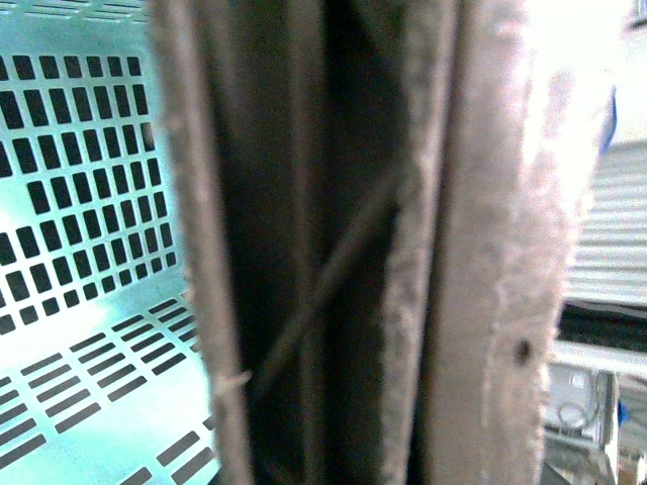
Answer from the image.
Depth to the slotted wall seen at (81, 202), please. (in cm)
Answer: 27.0
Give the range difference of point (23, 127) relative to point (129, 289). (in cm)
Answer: -7.7
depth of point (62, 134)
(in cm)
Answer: 24.9
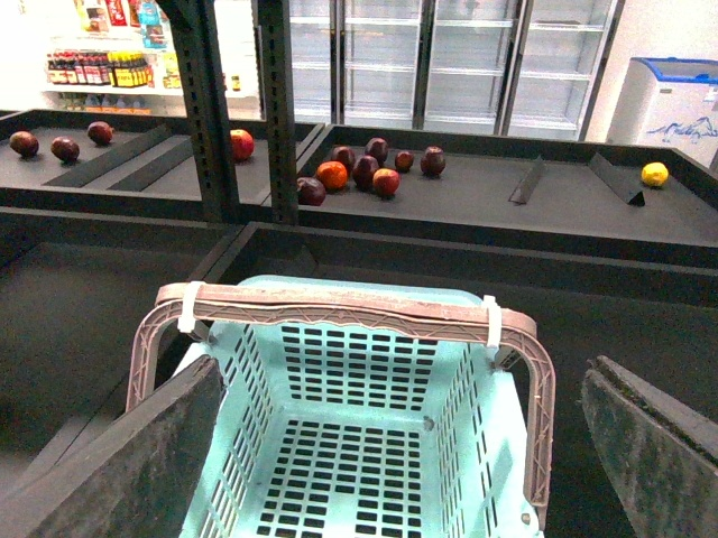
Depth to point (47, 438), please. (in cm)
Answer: 55.2
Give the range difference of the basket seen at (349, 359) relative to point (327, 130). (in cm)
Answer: -101.7
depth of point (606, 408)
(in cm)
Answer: 9.1
